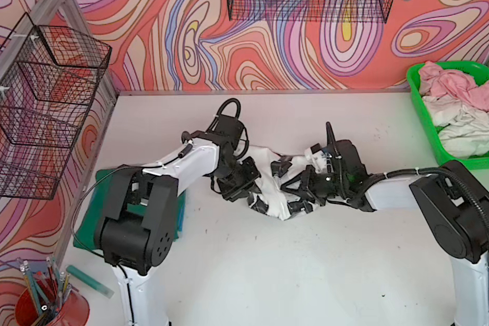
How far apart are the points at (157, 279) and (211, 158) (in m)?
0.219
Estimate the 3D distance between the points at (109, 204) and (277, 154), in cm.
57.5
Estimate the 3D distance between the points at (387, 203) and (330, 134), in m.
0.215
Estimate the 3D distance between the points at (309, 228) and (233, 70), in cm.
56.5
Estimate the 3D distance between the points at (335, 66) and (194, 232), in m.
0.663
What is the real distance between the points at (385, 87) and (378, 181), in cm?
62.5
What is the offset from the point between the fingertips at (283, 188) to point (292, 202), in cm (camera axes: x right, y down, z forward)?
2.2, 2.7, -5.2
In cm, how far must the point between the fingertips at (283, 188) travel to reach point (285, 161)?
8.0
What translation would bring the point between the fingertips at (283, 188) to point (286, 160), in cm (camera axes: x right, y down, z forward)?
1.0, -6.6, 5.2
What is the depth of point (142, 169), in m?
0.562
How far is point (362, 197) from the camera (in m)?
0.775
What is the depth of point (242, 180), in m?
0.868
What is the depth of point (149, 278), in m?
0.544
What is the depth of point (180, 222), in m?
0.934
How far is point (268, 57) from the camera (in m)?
1.192
